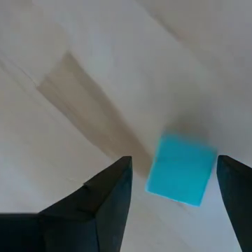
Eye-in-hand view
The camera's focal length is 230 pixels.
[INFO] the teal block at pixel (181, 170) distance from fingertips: 0.008 metres
